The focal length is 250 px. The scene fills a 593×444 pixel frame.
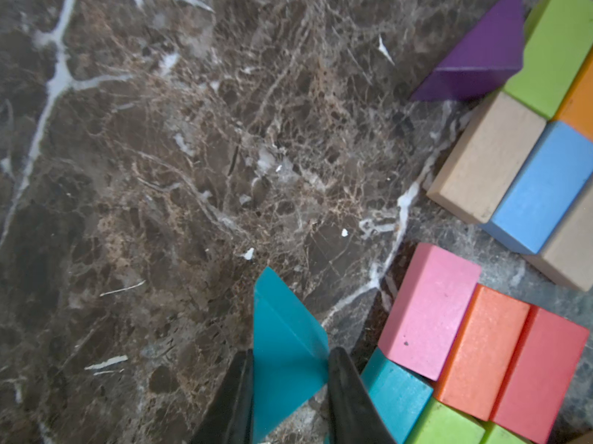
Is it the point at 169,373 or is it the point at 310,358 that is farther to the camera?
the point at 169,373

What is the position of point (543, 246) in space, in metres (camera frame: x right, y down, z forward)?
(0.127, 0.012, 0.132)

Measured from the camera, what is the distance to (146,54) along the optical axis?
0.145 meters

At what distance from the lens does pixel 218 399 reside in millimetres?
69

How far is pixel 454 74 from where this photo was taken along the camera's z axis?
11.9 cm

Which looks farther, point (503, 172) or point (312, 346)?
point (503, 172)

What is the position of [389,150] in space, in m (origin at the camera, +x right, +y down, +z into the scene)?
(0.053, -0.039, 0.145)

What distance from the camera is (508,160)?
131 mm

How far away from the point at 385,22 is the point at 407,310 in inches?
5.99

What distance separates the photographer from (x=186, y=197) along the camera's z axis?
144 millimetres

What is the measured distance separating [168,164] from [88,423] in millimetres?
151

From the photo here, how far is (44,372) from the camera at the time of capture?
0.143 m

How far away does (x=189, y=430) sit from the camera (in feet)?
0.468

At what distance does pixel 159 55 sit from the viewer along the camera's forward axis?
0.477 ft

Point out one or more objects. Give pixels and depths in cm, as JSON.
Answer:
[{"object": "gripped teal wedge", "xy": [283, 327], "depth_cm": 8.8}]

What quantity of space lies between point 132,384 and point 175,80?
17.0 cm

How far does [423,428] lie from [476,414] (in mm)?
28
